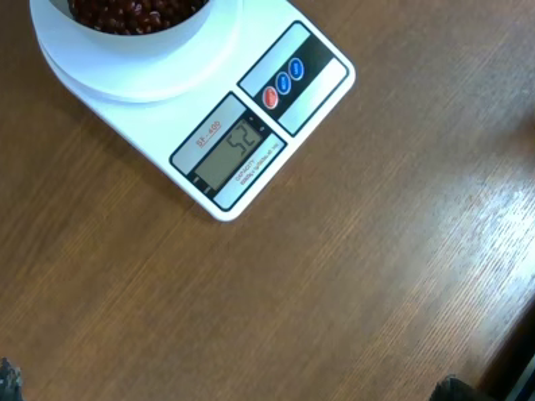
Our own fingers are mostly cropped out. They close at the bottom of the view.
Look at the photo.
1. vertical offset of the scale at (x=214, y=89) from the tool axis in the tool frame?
up 1.3 in
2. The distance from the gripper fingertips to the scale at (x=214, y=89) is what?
10.1 in
